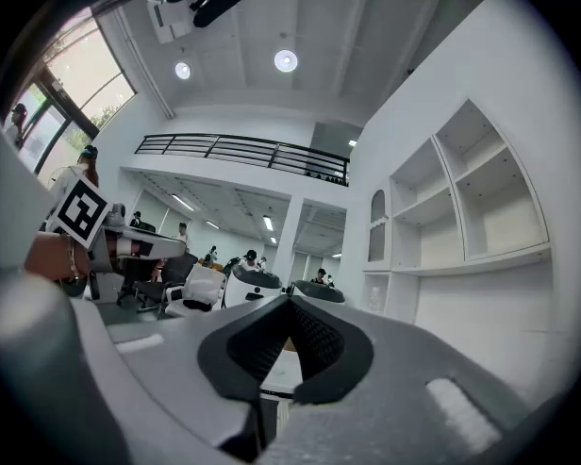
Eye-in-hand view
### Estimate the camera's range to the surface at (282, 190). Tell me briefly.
The z-distance from the camera to the surface at (282, 190) is 230.8 cm.

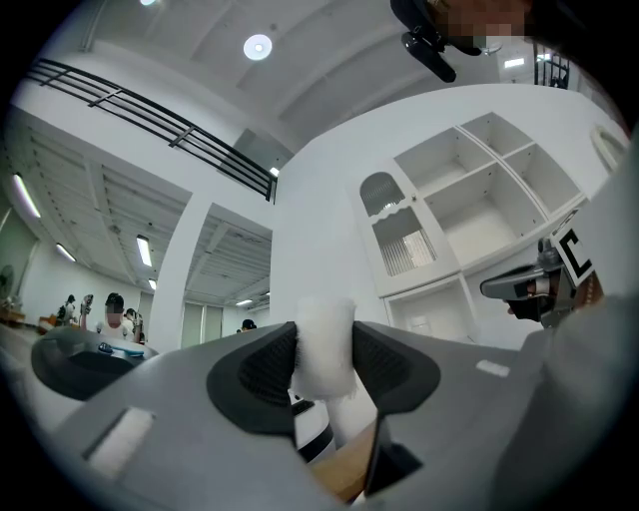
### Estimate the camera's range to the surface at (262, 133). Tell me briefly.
The z-distance from the camera to the surface at (262, 133) is 262.2 cm.

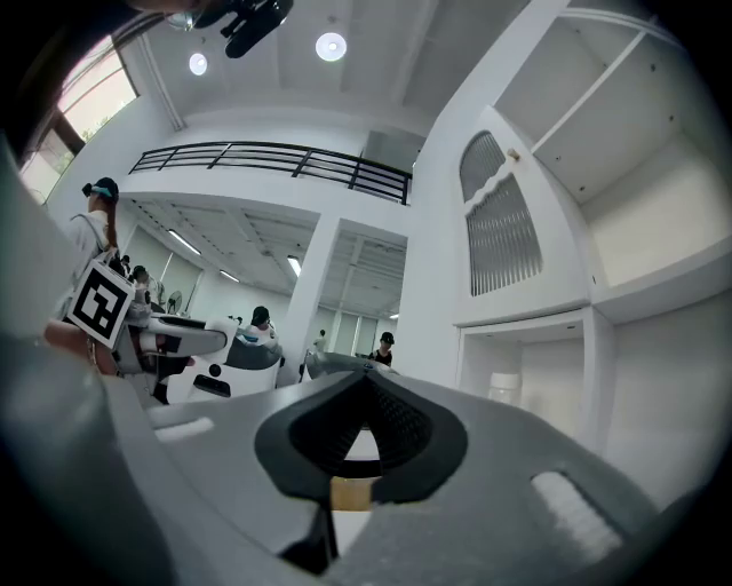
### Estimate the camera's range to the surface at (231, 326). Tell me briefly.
The z-distance from the camera to the surface at (231, 326) is 19.6 cm.

